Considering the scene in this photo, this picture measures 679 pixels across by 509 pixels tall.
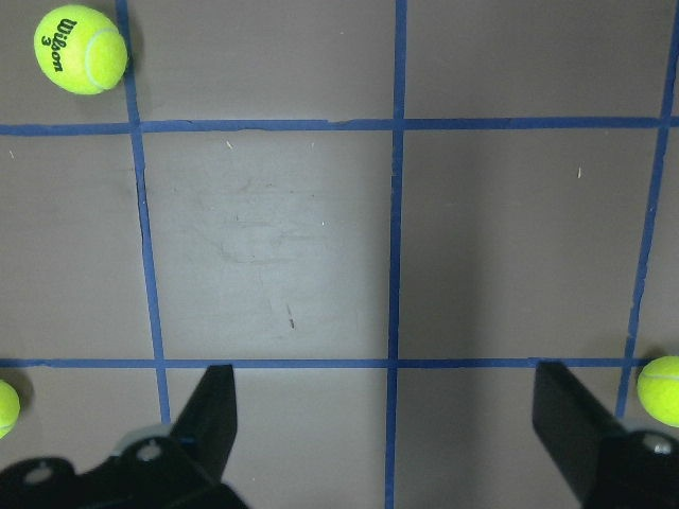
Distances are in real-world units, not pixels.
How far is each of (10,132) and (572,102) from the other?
1.676 feet

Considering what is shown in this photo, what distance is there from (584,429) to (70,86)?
0.430m

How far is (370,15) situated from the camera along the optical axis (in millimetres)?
426

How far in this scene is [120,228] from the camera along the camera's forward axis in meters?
0.476

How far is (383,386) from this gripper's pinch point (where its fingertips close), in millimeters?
372

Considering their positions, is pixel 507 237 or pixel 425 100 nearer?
pixel 425 100

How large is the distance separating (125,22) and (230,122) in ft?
0.394

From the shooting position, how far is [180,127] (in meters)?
0.452

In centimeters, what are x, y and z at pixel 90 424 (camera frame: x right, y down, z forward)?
(-27.7, 18.5, 53.2)

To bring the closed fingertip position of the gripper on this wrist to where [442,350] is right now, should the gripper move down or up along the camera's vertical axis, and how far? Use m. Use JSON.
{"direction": "down", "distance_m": 0.061}

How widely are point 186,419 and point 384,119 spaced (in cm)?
37.7

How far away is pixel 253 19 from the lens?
42.8 cm

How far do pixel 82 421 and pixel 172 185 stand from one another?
28.1 centimetres

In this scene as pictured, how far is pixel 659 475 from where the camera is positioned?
3.52 inches

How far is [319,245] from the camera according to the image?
0.479 m

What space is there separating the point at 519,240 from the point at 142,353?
39.4cm

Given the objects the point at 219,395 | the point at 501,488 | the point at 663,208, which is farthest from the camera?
the point at 501,488

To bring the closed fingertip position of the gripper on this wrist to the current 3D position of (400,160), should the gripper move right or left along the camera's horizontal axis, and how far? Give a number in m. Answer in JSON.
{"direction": "right", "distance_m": 0.037}

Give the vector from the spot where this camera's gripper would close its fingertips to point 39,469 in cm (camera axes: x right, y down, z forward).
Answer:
(-6.9, 0.2, -6.7)

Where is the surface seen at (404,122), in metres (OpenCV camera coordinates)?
(0.051, -0.118, 0.449)

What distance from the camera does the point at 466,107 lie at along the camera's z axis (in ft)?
1.459

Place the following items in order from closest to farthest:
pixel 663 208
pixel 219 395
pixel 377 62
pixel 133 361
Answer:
pixel 219 395
pixel 377 62
pixel 663 208
pixel 133 361

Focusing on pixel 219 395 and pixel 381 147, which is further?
pixel 381 147

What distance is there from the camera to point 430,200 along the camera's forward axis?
467 millimetres

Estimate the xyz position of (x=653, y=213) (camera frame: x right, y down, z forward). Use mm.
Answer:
(288, -37, 468)

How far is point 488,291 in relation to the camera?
0.489 metres
